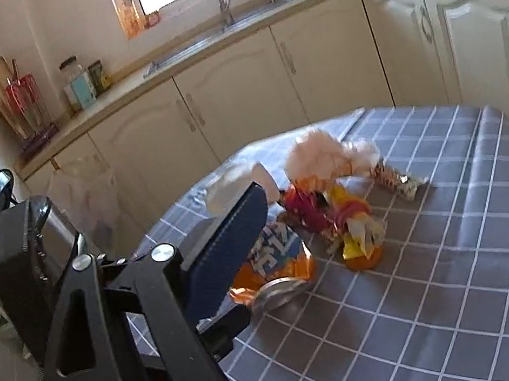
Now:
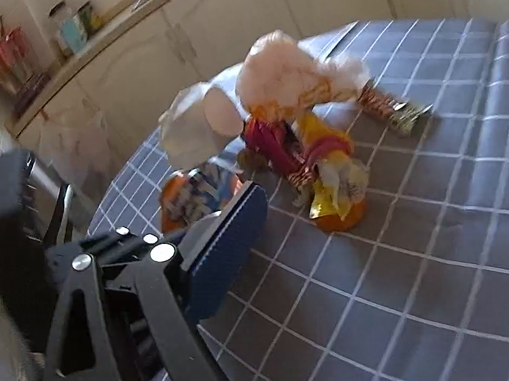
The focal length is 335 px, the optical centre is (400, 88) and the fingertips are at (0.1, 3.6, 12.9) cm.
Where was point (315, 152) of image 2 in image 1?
[344, 213]
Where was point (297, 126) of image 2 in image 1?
[327, 194]
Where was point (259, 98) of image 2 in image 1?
[303, 174]
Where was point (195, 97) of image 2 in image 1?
[242, 170]
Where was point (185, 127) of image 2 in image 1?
[234, 193]
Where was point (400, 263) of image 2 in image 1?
[410, 288]
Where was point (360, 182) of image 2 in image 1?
[380, 232]
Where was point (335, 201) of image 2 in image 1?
[362, 246]
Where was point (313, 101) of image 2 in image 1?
[338, 175]
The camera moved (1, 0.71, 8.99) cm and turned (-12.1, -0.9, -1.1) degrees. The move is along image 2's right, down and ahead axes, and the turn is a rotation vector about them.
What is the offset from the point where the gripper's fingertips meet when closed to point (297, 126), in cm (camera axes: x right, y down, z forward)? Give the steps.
In image 1: (327, 194)
Lens distortion: small
Without the rotation = (327, 194) rotated by (12.1, 0.9, 1.1) degrees = (334, 119)
Parallax in x = 334 - 297 = 37 px
Pixels from centre = 334 - 400 = -66 px
Depth = (focal length * move right - pixels from centre * move ahead) / parallax = (335 * 1 - (-66) * 8.99) / 37 = (335 - (-593.34)) / 37 = 928.34 / 37 = 25.1 cm
Right of the camera ≈ -8.0 cm
Down from the camera ≈ 2.9 cm
From the fingertips = (right, down, depth) - fingertips = (-8.0, 2.9, 25.1) - (0.1, 3.6, 12.9) = (-8.1, -0.7, 12.2) cm
Would the fingertips close on that exact spot? no
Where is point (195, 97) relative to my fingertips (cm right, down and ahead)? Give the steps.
In image 1: (242, 170)
Lens distortion: too large to triangulate
Estimated depth ≈ 24.5 cm
Right of the camera ≈ -17.4 cm
Down from the camera ≈ 0.8 cm
From the fingertips = (right, down, depth) - fingertips = (-17.4, 0.8, 24.5) - (0.1, 3.6, 12.9) = (-17.5, -2.8, 11.6) cm
Would the fingertips close on that exact spot? no
